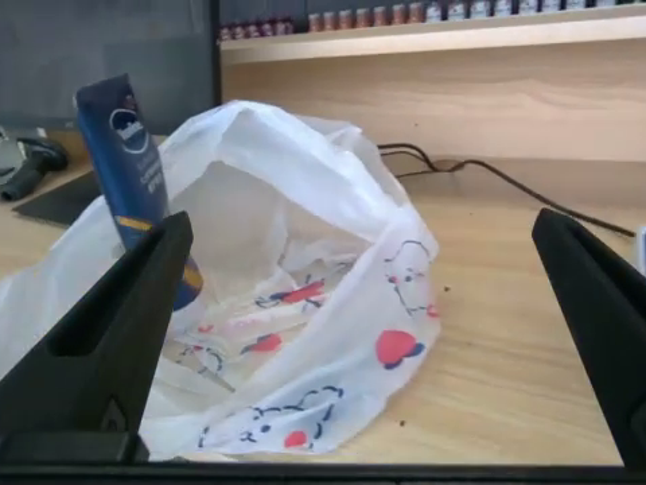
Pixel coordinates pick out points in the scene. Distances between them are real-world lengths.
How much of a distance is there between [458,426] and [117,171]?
26.9 cm

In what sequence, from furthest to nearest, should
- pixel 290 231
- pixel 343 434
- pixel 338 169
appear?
1. pixel 290 231
2. pixel 338 169
3. pixel 343 434

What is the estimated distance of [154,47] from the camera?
0.495 meters

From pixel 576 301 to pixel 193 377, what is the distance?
0.278 meters

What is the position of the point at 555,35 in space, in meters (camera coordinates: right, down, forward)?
(0.228, -0.203, 0.428)

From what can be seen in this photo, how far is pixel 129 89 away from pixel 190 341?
0.200 meters

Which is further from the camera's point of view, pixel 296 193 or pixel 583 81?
pixel 583 81

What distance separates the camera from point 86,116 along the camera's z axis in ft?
0.895

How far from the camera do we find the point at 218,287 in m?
0.411

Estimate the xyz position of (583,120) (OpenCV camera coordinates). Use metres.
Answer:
(0.328, -0.153, 0.547)

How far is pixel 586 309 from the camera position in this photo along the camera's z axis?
9.1 cm

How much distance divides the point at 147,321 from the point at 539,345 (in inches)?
11.72

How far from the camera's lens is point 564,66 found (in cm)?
52.7

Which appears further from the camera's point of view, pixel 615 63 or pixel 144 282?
pixel 615 63

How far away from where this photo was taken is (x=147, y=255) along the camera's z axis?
10.3 cm

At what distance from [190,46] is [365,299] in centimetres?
33.5

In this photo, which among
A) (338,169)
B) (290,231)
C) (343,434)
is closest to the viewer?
(343,434)

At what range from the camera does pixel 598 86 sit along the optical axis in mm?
522

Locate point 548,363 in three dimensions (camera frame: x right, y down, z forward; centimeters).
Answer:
(15.4, 8.3, 29.8)

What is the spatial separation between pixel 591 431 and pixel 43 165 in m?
0.852

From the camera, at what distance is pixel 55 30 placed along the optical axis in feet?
1.912

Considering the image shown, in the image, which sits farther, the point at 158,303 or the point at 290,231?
the point at 290,231

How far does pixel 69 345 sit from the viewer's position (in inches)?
3.07
